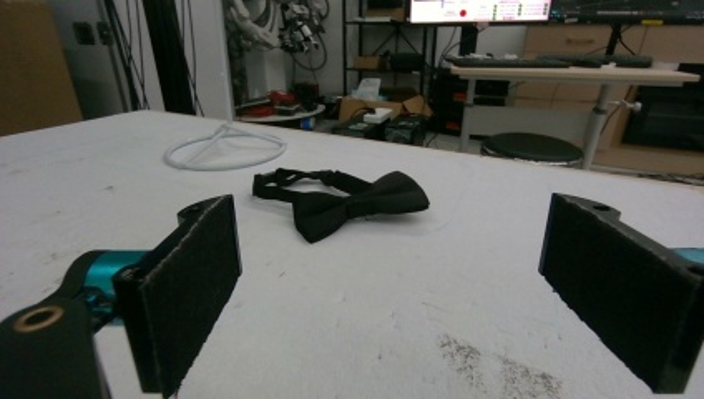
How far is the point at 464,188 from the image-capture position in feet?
1.09

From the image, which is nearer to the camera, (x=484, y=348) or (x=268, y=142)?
(x=484, y=348)

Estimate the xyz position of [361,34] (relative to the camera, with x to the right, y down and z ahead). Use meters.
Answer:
(0.087, -1.505, 3.291)

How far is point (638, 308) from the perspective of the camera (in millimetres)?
68

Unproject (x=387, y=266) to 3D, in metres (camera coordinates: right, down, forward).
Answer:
(0.022, 0.042, 0.224)

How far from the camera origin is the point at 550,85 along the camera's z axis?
2098 millimetres

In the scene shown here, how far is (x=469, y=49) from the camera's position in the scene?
171.9 centimetres

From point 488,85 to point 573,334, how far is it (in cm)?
248.9

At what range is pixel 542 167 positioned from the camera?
1.257 ft

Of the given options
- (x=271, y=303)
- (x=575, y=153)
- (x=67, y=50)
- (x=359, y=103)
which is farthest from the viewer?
(x=359, y=103)

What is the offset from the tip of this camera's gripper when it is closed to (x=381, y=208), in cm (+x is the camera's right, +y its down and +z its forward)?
(1.3, 0.1, 15.3)

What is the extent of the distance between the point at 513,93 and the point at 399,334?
8.017 ft

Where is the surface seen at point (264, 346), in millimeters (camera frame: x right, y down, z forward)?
(-40, 69, 168)

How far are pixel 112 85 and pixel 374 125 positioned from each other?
1.43 metres

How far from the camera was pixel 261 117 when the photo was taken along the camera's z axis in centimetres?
290.1

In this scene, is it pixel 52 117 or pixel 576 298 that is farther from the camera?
pixel 52 117

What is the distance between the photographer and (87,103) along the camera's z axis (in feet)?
6.73

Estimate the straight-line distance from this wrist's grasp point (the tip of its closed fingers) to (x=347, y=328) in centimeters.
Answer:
8.8

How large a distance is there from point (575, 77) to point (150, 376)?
1.50 metres

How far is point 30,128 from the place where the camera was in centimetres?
160.4

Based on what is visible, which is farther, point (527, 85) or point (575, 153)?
point (527, 85)

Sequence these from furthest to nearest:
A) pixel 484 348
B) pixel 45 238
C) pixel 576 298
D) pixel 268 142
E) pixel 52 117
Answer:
pixel 52 117
pixel 268 142
pixel 45 238
pixel 484 348
pixel 576 298

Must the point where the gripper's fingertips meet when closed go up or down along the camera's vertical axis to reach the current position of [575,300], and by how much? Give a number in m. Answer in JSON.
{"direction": "down", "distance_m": 0.018}

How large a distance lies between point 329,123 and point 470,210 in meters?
3.05

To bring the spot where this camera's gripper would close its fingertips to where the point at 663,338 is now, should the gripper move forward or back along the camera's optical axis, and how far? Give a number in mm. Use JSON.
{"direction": "back", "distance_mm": 50}

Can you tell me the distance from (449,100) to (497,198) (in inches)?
101.44

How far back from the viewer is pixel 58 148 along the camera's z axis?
442 millimetres
